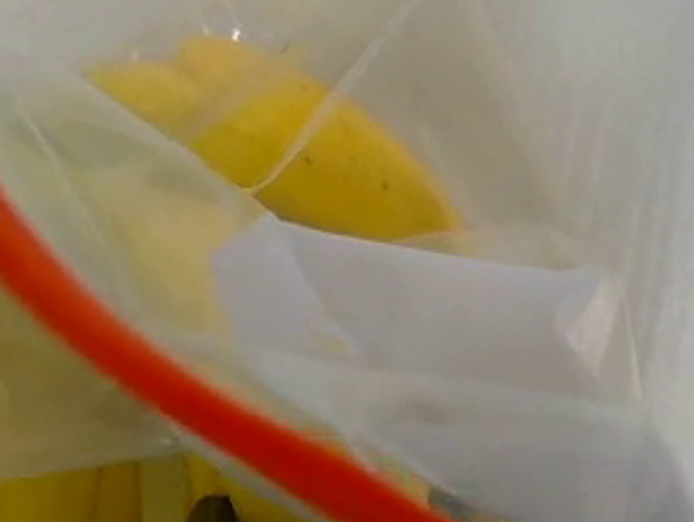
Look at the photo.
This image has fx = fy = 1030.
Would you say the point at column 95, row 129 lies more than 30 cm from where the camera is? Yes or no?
No.
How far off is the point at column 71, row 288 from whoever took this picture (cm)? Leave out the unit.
13.4
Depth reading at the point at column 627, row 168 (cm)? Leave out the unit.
16.8
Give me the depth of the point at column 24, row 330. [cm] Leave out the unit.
14.1
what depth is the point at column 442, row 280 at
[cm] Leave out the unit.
14.0
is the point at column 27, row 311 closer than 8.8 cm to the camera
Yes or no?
No.
